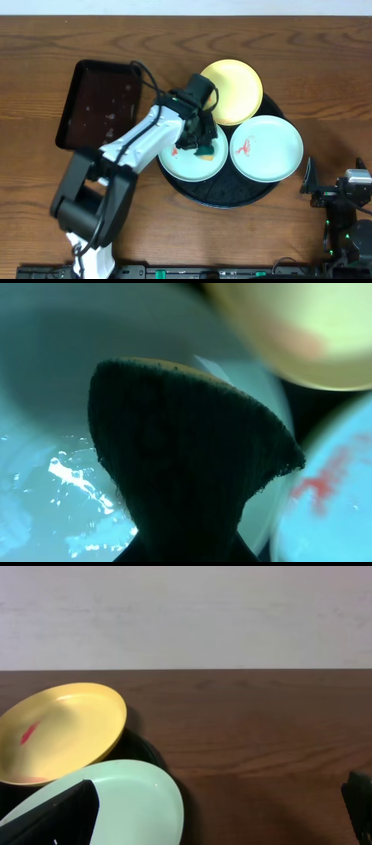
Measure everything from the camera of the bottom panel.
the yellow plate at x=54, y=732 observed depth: 358 mm.
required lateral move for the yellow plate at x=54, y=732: Left.
